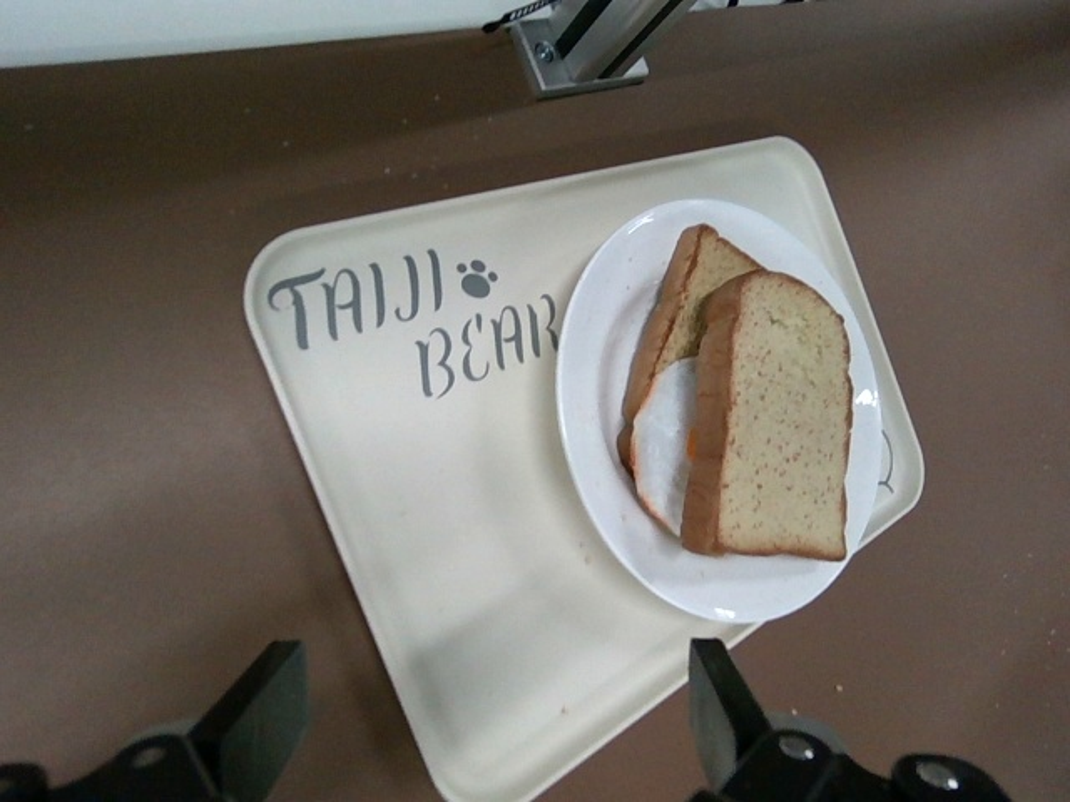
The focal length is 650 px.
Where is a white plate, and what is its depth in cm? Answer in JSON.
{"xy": [733, 588], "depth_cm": 33.1}
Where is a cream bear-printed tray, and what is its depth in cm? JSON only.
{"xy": [407, 324], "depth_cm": 29.6}
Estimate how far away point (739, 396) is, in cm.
29.9
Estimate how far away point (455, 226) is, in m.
0.314
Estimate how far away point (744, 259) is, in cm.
34.2
